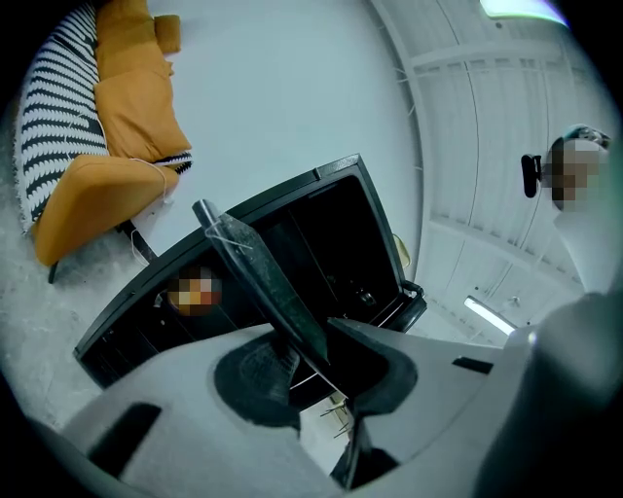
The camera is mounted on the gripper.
The distance between the camera and the spot at column 399, row 208 comes out to 1.523 metres.
The spot at column 399, row 208 lies at a distance from the spot at column 425, row 257 of about 1.279 metres.
The vector from the spot at column 362, row 289 to the spot at column 280, row 133 has a length of 0.911 metres.
The photo places the spot at column 280, row 133 at a depth of 0.720 metres.
